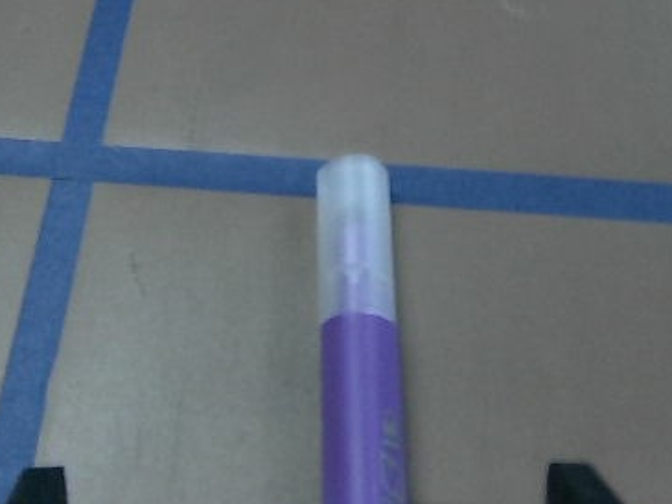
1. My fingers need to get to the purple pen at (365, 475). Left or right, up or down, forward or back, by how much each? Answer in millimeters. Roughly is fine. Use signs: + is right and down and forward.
(9, -5, -8)
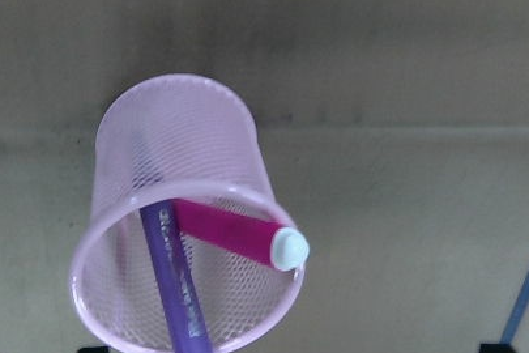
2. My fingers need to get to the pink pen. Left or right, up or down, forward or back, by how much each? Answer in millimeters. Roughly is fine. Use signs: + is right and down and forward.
(-3, -12, 57)
